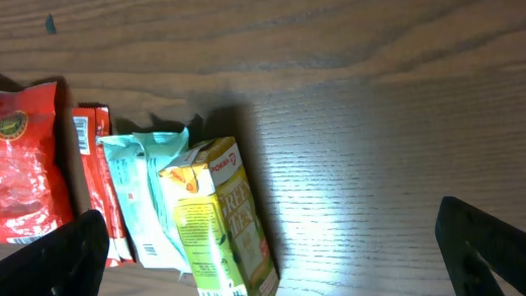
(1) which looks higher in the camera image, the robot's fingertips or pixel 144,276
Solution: The robot's fingertips.
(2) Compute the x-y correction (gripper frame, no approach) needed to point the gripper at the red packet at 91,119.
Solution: Left: 5.9 in and down: 2.0 in.
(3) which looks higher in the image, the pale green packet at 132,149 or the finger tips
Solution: The pale green packet at 132,149.
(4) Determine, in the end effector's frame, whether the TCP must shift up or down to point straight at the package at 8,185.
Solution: Down.
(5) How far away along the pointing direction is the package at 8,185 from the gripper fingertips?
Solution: 6.1 in.
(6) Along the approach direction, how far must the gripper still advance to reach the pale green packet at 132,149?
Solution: 5.9 in.
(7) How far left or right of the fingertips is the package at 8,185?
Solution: Left: 8.7 in.
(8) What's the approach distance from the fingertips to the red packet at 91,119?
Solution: 7.1 in.
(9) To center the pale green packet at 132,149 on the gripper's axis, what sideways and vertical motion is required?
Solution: Left: 4.1 in and down: 2.5 in.
